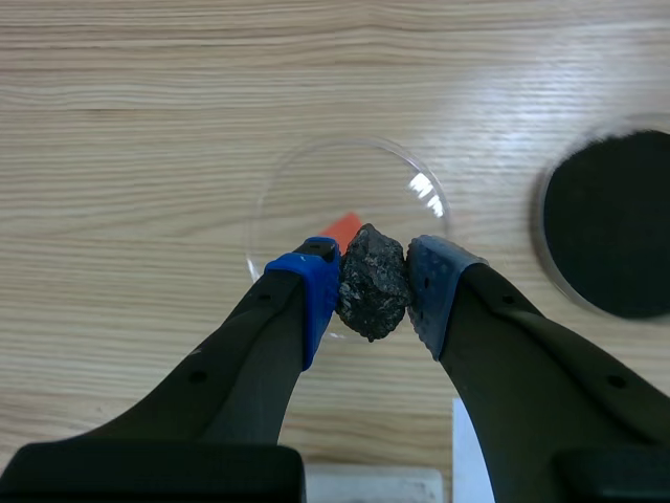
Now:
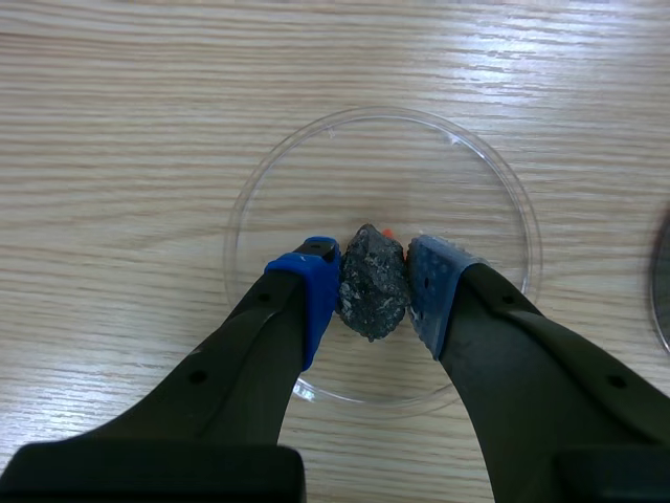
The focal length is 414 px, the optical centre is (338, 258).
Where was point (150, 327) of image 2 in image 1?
[193, 291]
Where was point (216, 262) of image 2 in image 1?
[240, 242]
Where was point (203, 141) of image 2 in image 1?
[233, 164]
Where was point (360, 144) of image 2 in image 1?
[335, 159]
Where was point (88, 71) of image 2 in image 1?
[161, 126]
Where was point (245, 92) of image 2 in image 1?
[260, 132]
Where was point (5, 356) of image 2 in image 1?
[87, 320]
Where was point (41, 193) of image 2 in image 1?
[124, 203]
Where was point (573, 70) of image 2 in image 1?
[465, 107]
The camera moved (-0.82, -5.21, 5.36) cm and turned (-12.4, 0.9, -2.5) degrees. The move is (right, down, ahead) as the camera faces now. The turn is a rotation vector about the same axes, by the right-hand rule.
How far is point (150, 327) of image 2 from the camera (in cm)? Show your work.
In image 1: (193, 291)
Lens distortion: small
With the camera's turn undone = (193, 291) rotated by (12.4, -0.9, 2.5) degrees = (185, 194)
Shift in y = 194 − 327 = -133 px
Pixels from centre = 194 − 258 = -64 px
Depth = (focal length × move down − pixels from centre × move ahead) ÷ shift = (414 × (-5.21) − (-64) × 5.36) ÷ (-133) = (-2156.94 − (-343.04)) ÷ (-133) = -1813.9 ÷ (-133) = 13.6 cm
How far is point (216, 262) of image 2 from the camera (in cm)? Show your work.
In image 1: (240, 242)
Lens distortion: small
With the camera's turn undone = (240, 242) rotated by (12.4, -0.9, 2.5) degrees = (232, 145)
Shift in y = 145 − 262 = -117 px
Pixels from centre = 145 − 258 = -113 px
Depth = (focal length × move down − pixels from centre × move ahead) ÷ shift = (414 × (-5.21) − (-113) × 5.36) ÷ (-117) = (-2156.94 − (-605.68)) ÷ (-117) = -1551.26 ÷ (-117) = 13.3 cm
